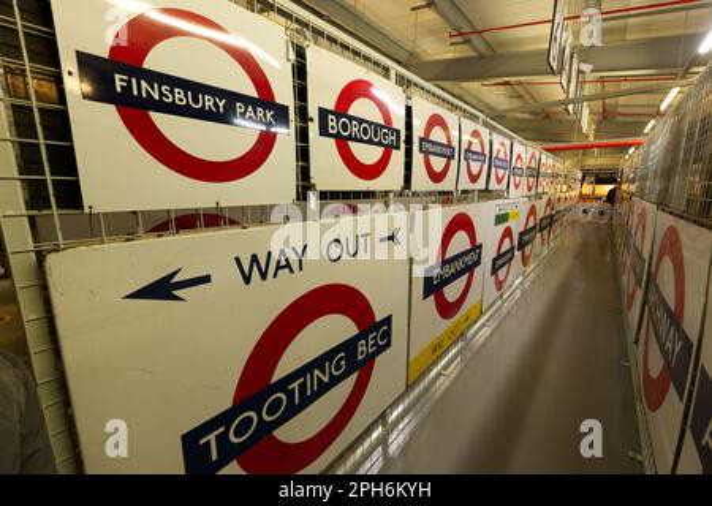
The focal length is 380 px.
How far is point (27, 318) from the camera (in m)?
1.04
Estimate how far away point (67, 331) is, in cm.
105.5
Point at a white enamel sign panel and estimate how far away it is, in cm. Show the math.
Position in the image: (234, 343)
Edge pixels: (67, 366), (405, 321)
Span in pixels = √((405 - 67)² + (366 - 321)²) = 341 px
Actual span ≈ 119.7 cm
Depth = focal length · actual span / span in pixels = 380 · 119.7 / 341 = 133.4 cm
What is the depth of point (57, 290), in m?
1.04
